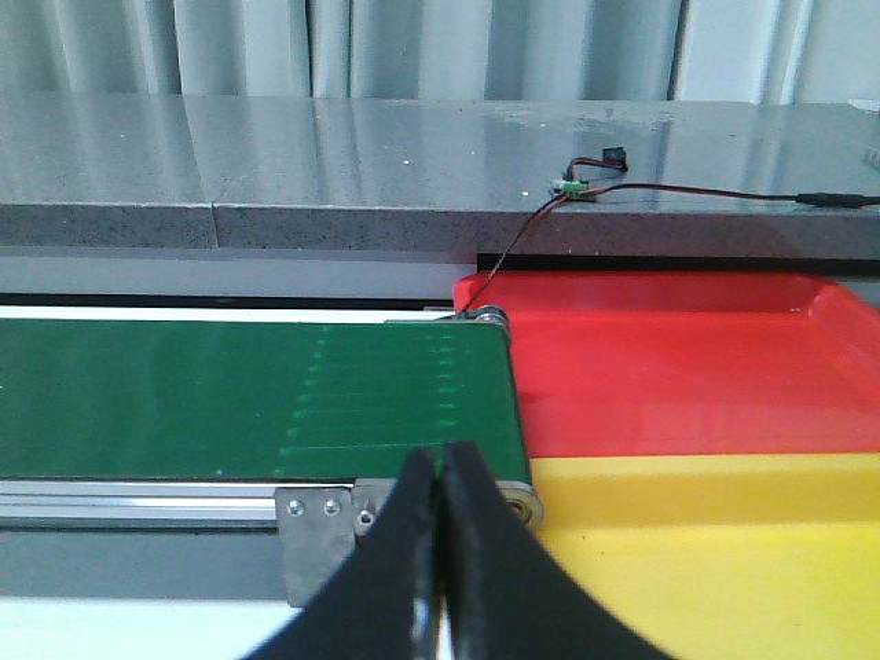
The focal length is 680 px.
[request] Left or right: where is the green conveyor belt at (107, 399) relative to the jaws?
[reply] left
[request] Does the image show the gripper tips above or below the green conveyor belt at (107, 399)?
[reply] below
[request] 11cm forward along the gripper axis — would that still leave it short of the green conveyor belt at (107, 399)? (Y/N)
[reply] Y
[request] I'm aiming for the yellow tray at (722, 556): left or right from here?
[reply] right
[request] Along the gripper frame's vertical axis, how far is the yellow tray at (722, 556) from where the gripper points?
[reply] down by 16.2cm
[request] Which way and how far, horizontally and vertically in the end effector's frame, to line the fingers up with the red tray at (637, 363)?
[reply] right by 14.7cm, down by 14.5cm
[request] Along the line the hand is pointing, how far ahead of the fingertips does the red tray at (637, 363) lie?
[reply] 37.3cm
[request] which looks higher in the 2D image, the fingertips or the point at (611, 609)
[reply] the fingertips
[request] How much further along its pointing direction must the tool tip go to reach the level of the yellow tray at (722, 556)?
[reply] 18.1cm
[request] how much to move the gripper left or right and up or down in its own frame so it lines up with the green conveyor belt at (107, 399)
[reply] left by 17.2cm, down by 9.2cm
